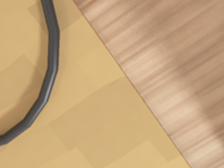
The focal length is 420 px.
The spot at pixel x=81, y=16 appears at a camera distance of 202 millimetres.
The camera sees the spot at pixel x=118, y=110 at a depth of 219 millimetres.
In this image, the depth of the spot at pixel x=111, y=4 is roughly 200 millimetres.
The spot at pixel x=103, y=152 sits 229 millimetres from the camera.
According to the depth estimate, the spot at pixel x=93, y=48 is 207 millimetres from the camera.
